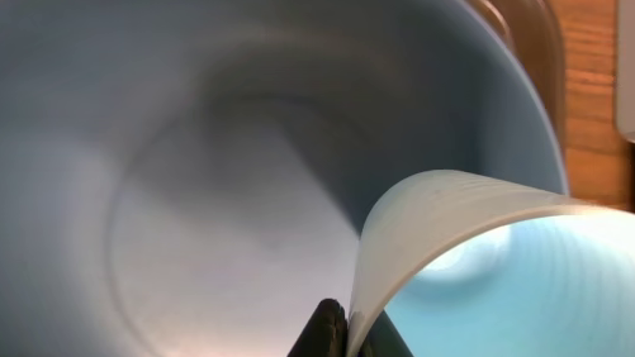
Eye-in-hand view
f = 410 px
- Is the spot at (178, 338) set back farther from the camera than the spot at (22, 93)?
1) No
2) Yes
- 2
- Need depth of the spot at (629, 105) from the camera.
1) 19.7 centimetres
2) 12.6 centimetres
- 1
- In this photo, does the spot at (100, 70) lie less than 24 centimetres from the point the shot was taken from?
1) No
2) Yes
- 2
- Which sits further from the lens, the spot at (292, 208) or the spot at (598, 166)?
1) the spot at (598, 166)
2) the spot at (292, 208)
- 1
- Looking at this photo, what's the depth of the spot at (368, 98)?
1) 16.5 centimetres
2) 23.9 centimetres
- 1
